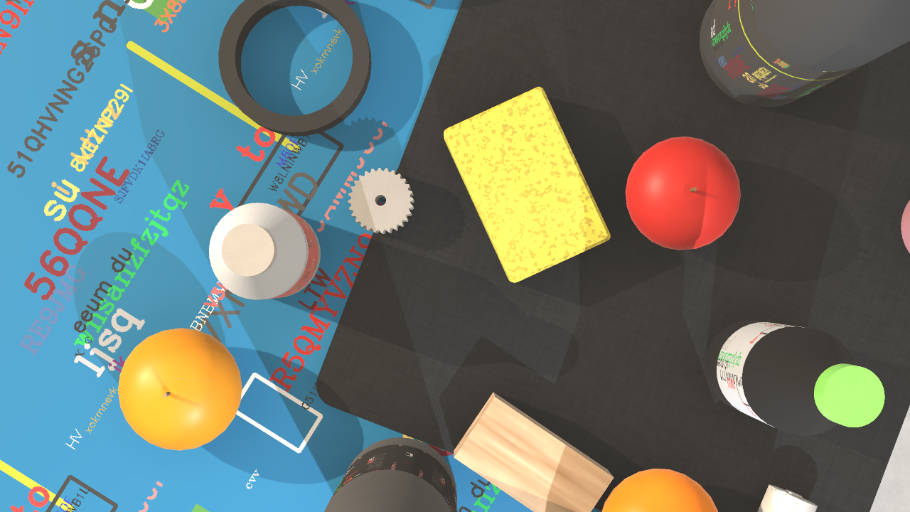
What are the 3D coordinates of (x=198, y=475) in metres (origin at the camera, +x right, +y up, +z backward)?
(-0.169, -0.145, -0.891)

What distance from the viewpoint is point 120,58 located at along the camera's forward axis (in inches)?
35.25

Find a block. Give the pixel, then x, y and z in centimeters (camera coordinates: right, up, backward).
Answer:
(530, 461), at (4.8, -12.9, -85.3)

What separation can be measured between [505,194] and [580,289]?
0.283 ft

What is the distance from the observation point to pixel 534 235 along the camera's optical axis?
2.810 ft

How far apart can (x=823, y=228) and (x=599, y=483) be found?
225 millimetres

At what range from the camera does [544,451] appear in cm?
85.3

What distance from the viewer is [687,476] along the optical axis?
0.851 m

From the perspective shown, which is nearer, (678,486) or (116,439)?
(678,486)

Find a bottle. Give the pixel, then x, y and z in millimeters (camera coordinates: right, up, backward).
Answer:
(264, 252), at (-108, 2, -768)

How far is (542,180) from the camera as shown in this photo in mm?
857

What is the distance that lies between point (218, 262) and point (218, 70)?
0.162 metres

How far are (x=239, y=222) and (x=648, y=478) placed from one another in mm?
296

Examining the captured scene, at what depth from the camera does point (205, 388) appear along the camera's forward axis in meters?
0.826

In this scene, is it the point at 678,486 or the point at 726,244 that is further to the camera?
the point at 726,244

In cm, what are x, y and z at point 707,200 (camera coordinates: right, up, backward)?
(15.4, 3.4, -82.6)

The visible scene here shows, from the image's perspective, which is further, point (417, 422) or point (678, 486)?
point (417, 422)

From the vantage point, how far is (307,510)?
890 millimetres

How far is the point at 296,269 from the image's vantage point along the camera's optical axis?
80.2cm
